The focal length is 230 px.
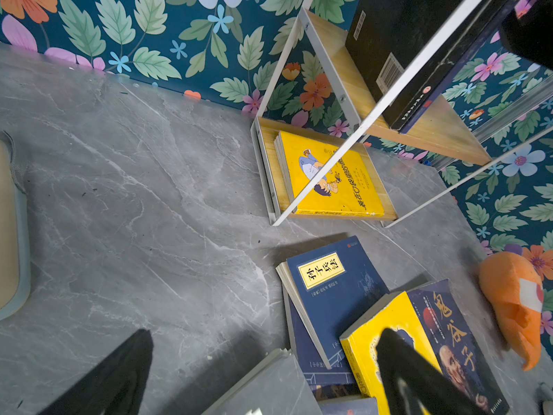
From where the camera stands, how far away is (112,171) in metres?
0.301

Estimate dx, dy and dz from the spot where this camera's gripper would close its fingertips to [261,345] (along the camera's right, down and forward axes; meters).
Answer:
(-0.014, 0.108, 0.192)

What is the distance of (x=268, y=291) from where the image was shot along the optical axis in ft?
1.064

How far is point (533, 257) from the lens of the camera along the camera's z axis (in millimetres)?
664

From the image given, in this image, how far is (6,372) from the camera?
0.179 m

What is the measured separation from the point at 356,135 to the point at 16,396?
0.361 m

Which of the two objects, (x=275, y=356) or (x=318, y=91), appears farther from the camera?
(x=318, y=91)

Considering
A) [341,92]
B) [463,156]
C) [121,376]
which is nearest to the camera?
[121,376]

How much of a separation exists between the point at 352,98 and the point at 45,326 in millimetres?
355

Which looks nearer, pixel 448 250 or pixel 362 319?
pixel 362 319

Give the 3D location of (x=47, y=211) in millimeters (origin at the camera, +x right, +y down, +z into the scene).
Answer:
(-255, 4, 245)

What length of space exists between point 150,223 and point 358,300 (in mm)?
314

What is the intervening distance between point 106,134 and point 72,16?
174mm

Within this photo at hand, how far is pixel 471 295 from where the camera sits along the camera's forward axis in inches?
21.72

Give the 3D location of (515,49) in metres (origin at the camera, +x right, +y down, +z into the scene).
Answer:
(0.206, -0.128, 0.212)

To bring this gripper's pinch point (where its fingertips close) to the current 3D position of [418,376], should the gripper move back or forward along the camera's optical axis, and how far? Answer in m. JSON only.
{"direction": "back", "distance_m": 0.022}

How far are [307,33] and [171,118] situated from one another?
0.812ft

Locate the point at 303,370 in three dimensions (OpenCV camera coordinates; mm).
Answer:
(30, 174, 264)

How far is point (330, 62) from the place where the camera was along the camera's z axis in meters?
0.261

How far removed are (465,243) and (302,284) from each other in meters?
0.601

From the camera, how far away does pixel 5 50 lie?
31.7 cm

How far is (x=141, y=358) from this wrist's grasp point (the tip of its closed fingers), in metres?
0.046

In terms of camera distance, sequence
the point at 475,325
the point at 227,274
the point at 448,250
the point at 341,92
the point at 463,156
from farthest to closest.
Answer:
the point at 448,250 → the point at 475,325 → the point at 463,156 → the point at 227,274 → the point at 341,92

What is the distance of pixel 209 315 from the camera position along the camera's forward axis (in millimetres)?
273

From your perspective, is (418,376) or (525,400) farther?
(525,400)

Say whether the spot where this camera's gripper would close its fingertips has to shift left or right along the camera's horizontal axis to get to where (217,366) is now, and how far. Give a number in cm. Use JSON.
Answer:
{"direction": "left", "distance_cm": 6.1}

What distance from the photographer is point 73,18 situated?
13.02 inches
